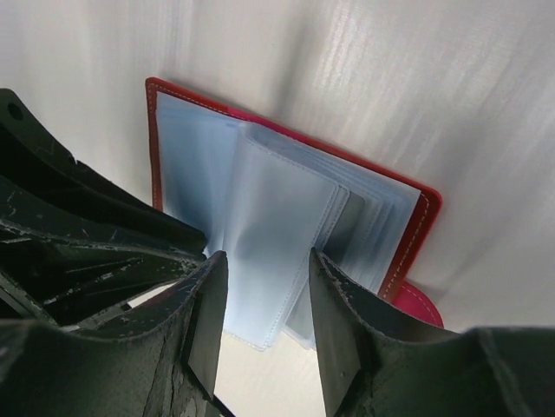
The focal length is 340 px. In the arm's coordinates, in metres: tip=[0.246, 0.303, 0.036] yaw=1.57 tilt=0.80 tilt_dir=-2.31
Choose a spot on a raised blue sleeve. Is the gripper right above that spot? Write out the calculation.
Raised blue sleeve: at (273, 235)
Going straight down, the gripper lands at: (283, 248)
Gap right in the image ≈ -0.005 m
Gap up in the image ≈ 0.005 m
Image right, in the arm's axes = (cos(yaw), sin(yaw)) = (cos(1.57), sin(1.57)) = (0.001, 1.000)
Image up, in the arm's axes = (-sin(yaw), cos(yaw)) = (-1.000, 0.001)
Move = gap right × image right + gap up × image up = -0.005 × (0.001, 1.000) + 0.005 × (-1.000, 0.001) = (-0.005, -0.005) m
New position = tip + move = (0.246, 0.303) + (-0.005, -0.005) = (0.241, 0.298) m
Length of the move = √((-0.005)² + (-0.005)²) = 0.007 m
Lined up (within 0.02 m)? 0.007 < 0.02, so yes
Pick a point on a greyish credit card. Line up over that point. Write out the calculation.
Greyish credit card: at (351, 228)
Going straight down, the gripper lands at: (283, 248)
Gap right in the image ≈ 0.030 m
Gap up in the image ≈ 0.017 m
Image right, in the arm's axes = (cos(yaw), sin(yaw)) = (cos(1.57), sin(1.57)) = (0.001, 1.000)
Image up, in the arm's axes = (-sin(yaw), cos(yaw)) = (-1.000, 0.001)
Move = gap right × image right + gap up × image up = 0.030 × (0.001, 1.000) + 0.017 × (-1.000, 0.001) = (-0.017, 0.030) m
New position = tip + move = (0.246, 0.303) + (-0.017, 0.030) = (0.229, 0.333) m
Length of the move = √((-0.017)² + 0.030²) = 0.034 m
Lined up before the move (within 0.02 m)? 0.034 ≥ 0.02, so no
